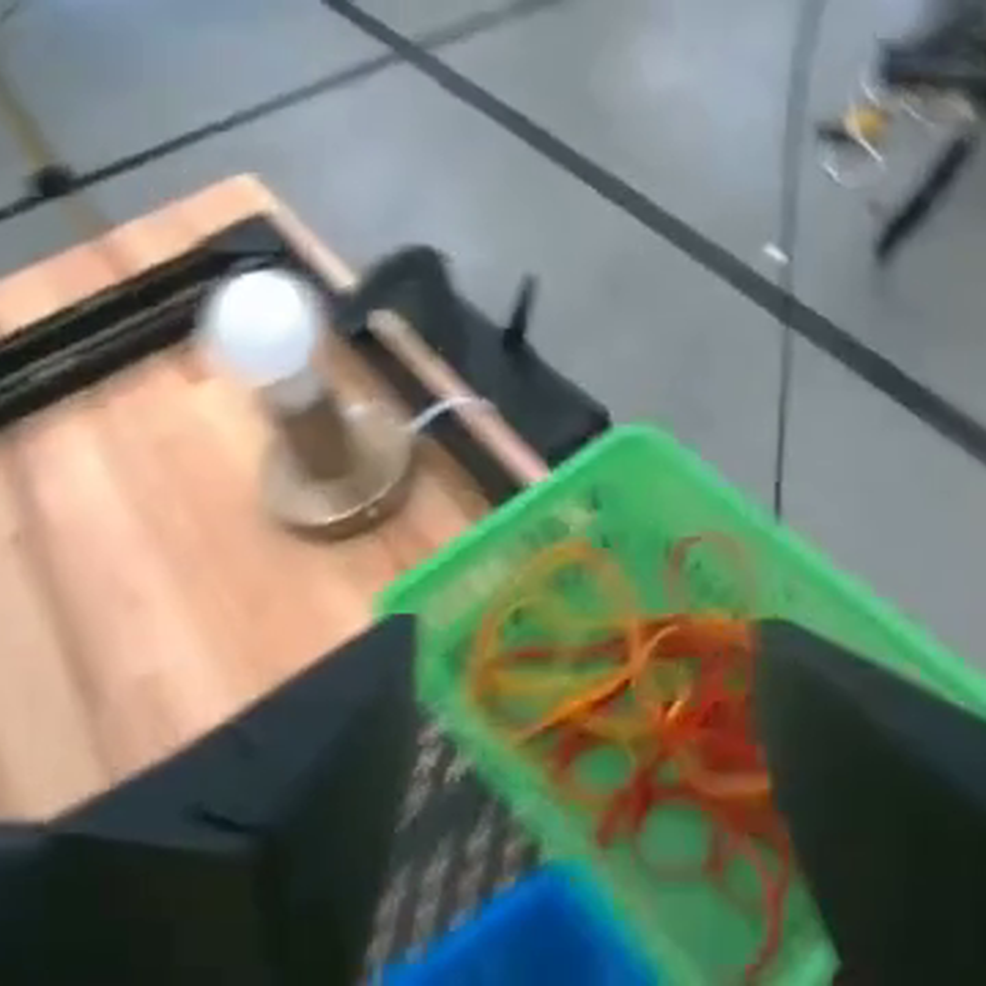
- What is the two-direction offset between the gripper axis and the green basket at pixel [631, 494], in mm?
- Right by 28mm, down by 51mm
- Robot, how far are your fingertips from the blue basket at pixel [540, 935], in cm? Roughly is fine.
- ~13cm
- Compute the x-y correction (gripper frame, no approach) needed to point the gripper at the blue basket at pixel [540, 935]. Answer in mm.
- Left by 5mm, down by 115mm
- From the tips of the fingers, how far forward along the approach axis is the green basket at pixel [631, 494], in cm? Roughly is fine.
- ~19cm
